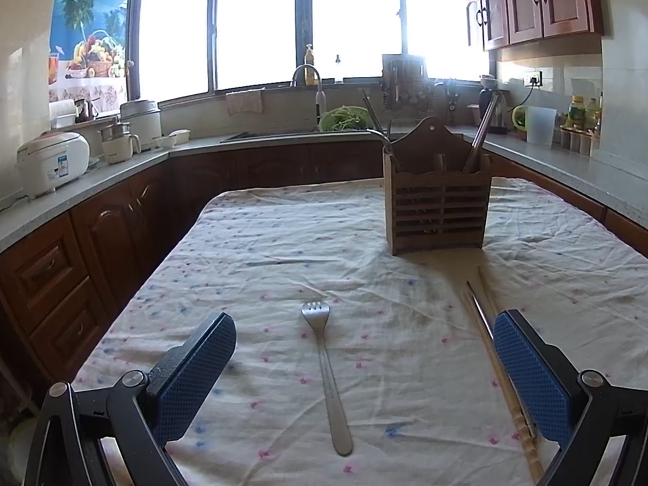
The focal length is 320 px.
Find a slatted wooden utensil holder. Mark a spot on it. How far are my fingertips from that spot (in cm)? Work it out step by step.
Where the fingertips would meet: at (360, 304), depth: about 13.1 cm
Slatted wooden utensil holder: at (434, 203), depth: about 41.8 cm
Forward = object depth - fingertip depth = 41.8 - 13.1 = 28.7 cm
Right of the fingertips: about 9.9 cm
Down from the fingertips: about -6.0 cm
Straight-line distance = sqrt(forward^2 + right^2 + down^2) = sqrt(28.7^2 + 9.9^2 + (-6.0)^2) = 30.9 cm
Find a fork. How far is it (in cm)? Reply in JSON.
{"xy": [315, 311], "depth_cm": 30.4}
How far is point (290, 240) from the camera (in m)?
0.483
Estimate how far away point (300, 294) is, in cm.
35.2
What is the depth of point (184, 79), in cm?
182.3
